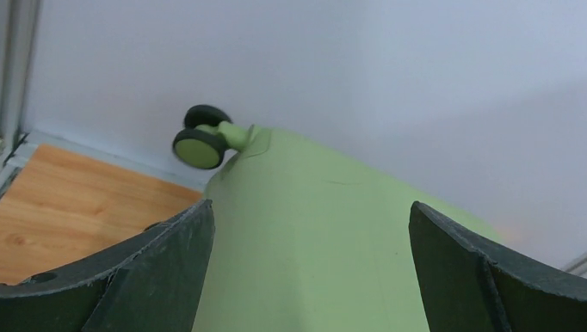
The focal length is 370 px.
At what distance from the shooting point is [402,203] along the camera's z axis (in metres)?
0.397

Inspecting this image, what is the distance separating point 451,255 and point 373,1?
0.418m

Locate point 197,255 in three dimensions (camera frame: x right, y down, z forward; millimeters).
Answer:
(-33, 31, 130)

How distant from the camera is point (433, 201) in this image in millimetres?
437

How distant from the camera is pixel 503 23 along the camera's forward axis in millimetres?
477

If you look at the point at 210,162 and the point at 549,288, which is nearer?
the point at 549,288

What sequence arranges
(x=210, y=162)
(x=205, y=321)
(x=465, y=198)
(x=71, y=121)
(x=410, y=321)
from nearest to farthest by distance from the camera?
(x=205, y=321) < (x=410, y=321) < (x=210, y=162) < (x=71, y=121) < (x=465, y=198)

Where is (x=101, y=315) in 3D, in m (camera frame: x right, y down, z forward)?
(-0.036, 0.028, 0.072)

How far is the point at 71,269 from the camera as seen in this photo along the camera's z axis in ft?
0.277

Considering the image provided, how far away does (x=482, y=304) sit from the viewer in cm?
8.4

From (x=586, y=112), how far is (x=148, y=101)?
688 mm

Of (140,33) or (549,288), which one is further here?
(140,33)

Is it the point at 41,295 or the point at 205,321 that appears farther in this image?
the point at 205,321

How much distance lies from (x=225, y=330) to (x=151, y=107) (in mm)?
373

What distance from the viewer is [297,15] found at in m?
0.453

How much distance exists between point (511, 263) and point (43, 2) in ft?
1.691

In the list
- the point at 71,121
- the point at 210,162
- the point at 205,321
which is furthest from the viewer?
the point at 71,121

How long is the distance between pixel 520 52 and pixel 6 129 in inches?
27.57

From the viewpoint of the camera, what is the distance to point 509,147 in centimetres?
62.4

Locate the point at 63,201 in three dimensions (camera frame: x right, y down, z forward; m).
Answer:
(-0.279, 0.043, 0.464)

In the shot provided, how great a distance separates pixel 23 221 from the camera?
425mm

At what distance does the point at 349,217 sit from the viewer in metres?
0.336
